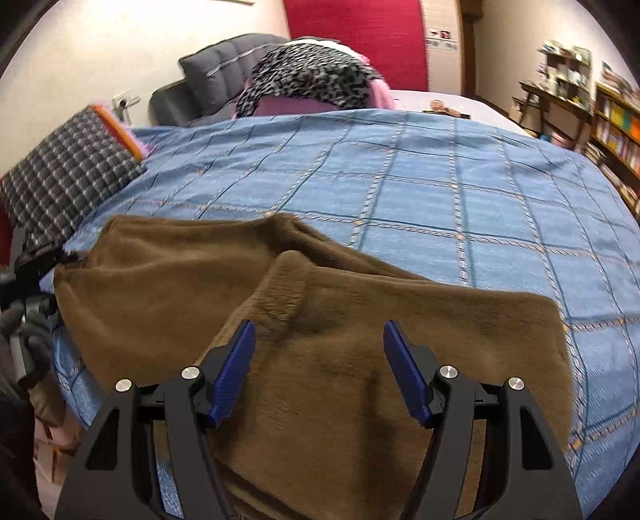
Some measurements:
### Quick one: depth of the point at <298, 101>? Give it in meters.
0.863m

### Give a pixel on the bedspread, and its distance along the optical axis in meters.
<440, 200>, 0.316m

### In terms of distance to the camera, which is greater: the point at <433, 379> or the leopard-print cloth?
the leopard-print cloth

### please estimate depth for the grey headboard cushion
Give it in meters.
1.041m

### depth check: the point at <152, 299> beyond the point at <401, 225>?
no

